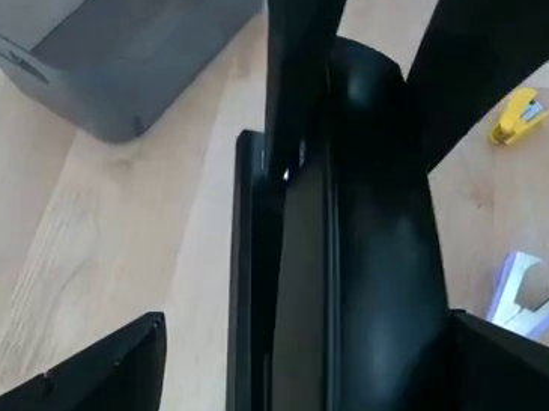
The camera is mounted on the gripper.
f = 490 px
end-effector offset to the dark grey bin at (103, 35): 12.7 centimeters to the left / 7.8 centimeters up / 30.5 centimeters forward
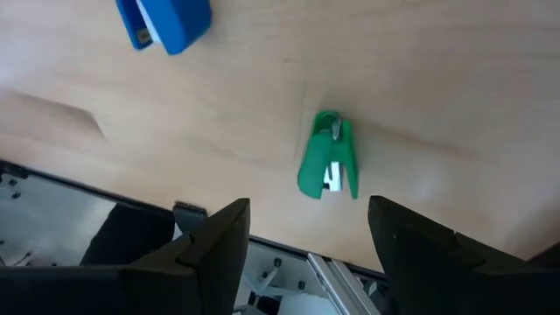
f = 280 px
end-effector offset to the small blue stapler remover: 4.4 centimeters to the left / 6.5 centimeters up / 0.1 centimeters back
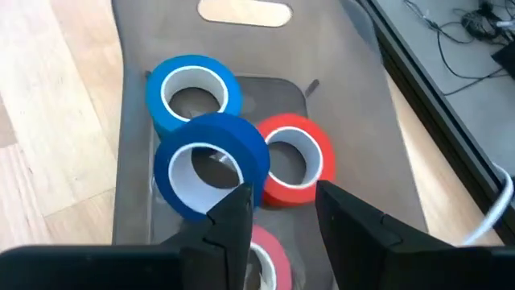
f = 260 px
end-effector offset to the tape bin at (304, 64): 3.1 centimeters to the right / 4.3 centimeters up / 15.1 centimeters forward
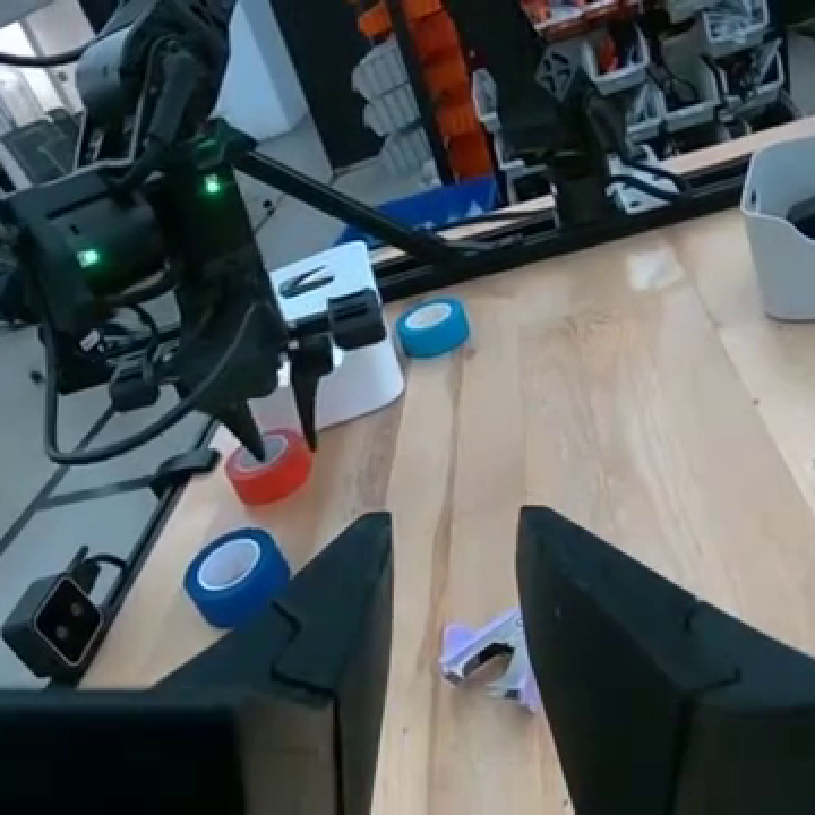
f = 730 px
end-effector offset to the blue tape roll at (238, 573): 9.7 centimeters to the left / 19.0 centimeters down / 28.1 centimeters forward
